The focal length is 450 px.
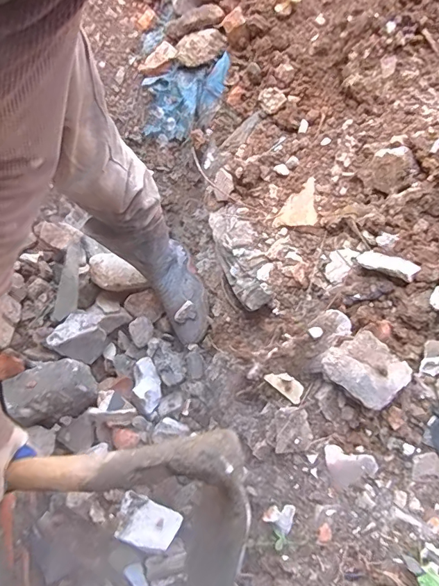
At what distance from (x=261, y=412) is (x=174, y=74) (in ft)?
2.493

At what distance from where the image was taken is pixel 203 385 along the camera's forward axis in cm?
101.1

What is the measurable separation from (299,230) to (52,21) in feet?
2.173

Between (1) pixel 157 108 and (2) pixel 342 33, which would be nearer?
(2) pixel 342 33

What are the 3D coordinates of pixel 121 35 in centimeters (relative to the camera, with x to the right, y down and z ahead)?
(-23.3, -61.2, 106.9)

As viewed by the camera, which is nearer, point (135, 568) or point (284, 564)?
point (284, 564)

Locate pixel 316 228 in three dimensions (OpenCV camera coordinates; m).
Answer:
(0.178, -0.118, 0.825)

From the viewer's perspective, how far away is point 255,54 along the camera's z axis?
0.949m

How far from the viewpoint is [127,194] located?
716 mm

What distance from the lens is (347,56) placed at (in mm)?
887

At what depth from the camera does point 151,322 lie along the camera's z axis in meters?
1.094

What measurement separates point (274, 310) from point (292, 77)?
1.616 ft

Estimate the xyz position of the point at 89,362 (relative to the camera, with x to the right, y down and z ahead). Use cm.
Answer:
(-30.8, 16.5, 105.9)

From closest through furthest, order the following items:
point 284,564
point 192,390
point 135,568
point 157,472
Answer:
point 157,472
point 284,564
point 135,568
point 192,390

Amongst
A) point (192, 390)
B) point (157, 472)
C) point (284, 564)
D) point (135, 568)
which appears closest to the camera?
point (157, 472)

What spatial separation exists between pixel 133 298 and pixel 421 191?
67.8 cm

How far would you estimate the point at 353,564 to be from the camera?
63.6cm

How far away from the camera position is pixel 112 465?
1.693 feet

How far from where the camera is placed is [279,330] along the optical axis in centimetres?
81.2

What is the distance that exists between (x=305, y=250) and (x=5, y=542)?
0.729 meters

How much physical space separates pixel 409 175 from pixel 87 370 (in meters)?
0.782

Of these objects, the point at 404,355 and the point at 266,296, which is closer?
the point at 404,355

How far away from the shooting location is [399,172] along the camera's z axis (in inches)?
28.80
